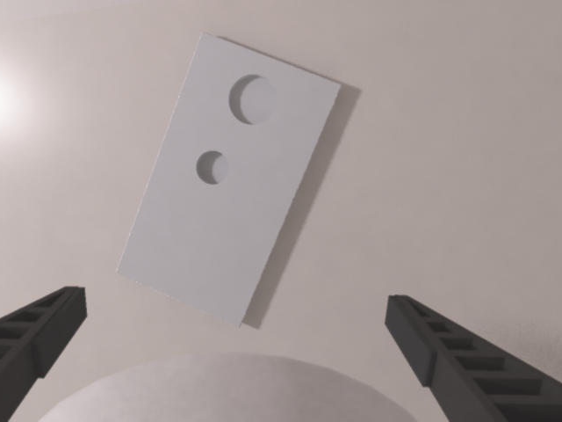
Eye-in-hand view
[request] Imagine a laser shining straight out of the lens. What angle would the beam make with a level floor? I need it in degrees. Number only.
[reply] 83
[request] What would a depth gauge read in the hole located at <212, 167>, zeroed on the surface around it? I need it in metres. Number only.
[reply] 0.007
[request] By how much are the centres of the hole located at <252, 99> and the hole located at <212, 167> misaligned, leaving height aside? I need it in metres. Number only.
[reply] 0.045
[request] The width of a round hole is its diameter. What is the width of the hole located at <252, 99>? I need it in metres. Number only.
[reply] 0.028
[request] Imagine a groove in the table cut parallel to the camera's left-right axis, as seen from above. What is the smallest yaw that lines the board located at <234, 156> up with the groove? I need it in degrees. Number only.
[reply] 68
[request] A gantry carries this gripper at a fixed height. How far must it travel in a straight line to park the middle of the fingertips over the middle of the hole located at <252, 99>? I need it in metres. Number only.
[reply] 0.084
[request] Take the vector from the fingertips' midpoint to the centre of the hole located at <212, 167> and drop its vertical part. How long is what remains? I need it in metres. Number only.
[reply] 0.056
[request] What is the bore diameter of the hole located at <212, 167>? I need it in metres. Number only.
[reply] 0.020
